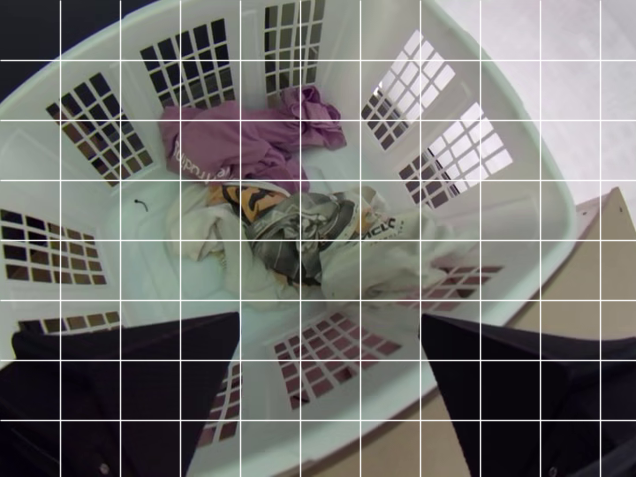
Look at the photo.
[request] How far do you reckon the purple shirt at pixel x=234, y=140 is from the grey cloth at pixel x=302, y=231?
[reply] 159 millimetres
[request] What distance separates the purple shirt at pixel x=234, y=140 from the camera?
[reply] 376 millimetres
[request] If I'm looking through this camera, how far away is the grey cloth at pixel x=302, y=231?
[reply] 331 millimetres
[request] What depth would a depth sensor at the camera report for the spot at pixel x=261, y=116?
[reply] 413 millimetres
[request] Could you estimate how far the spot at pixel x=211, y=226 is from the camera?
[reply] 391 millimetres
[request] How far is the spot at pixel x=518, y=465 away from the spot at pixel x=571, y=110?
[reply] 475 millimetres
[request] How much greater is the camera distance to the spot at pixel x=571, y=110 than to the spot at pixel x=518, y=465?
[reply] 254 millimetres
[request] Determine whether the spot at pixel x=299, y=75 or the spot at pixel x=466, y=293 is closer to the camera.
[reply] The spot at pixel x=466, y=293
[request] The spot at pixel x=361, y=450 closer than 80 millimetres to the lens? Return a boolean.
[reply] False
